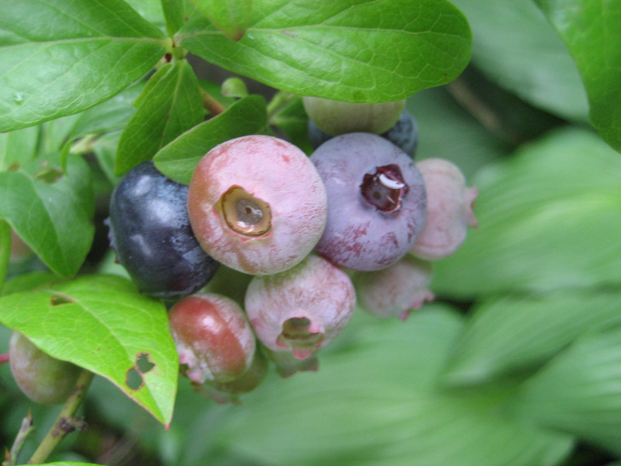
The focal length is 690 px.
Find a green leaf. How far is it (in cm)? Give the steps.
Pixel: (161, 114)
Edges: (117, 174), (192, 70)
Apparent size = √((192 - 117)² + (174 - 70)²) = 128 px
Real size ≈ 1.3 cm
Distance from the camera = focal length × real size / apparent size = 690 × 1.3 / 128 = 7.0 cm
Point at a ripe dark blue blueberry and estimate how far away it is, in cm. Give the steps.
Pixel: (156, 235)
Edges: (129, 171), (183, 296)
Apparent size = √((183 - 129)² + (296 - 171)²) = 136 px
Real size ≈ 1.4 cm
Distance from the camera = focal length × real size / apparent size = 690 × 1.4 / 136 = 7.1 cm
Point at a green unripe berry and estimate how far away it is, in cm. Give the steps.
Pixel: (352, 115)
Edges: (306, 112), (398, 117)
Apparent size = √((398 - 306)² + (117 - 112)²) = 92 px
Real size ≈ 1.0 cm
Distance from the camera = focal length × real size / apparent size = 690 × 1.0 / 92 = 7.5 cm
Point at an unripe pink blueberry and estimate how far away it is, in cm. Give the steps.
Pixel: (257, 204)
Edges: (206, 155), (307, 254)
Apparent size = √((307 - 206)² + (254 - 155)²) = 141 px
Real size ≈ 1.3 cm
Distance from the camera = focal length × real size / apparent size = 690 × 1.3 / 141 = 6.4 cm
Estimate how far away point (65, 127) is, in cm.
9.1
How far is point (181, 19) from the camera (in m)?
0.069
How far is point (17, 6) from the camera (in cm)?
6.5
